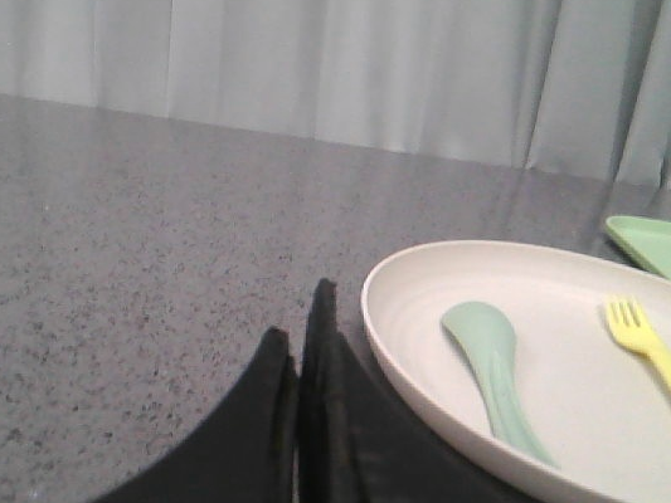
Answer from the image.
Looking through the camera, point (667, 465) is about 10.5 inches away.
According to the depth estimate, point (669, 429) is 11.5 inches from the camera.
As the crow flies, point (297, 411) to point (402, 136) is 26.2 inches.
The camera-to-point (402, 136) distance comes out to 29.5 inches.
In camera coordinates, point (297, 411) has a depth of 4.4 inches.
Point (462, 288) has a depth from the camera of 15.0 inches.
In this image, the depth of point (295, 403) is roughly 4.4 inches.
